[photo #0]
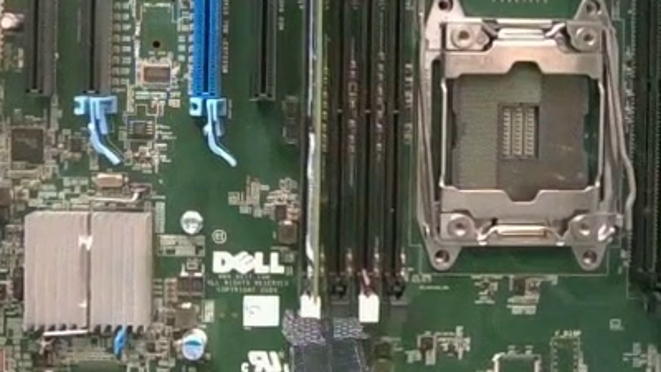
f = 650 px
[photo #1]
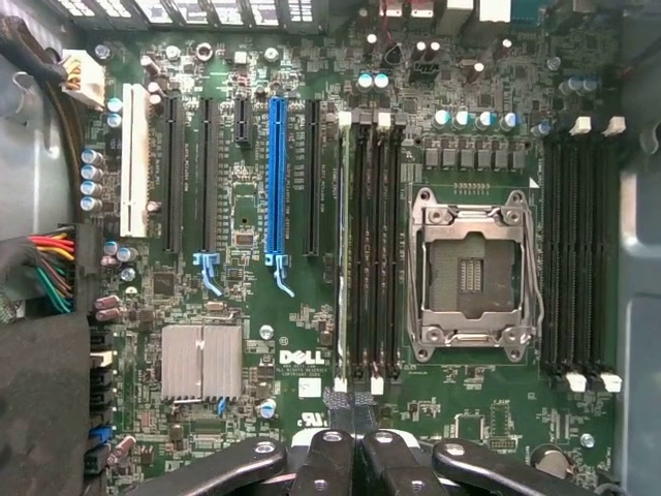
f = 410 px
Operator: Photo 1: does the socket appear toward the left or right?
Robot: Right
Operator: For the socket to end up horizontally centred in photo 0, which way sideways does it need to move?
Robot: Left
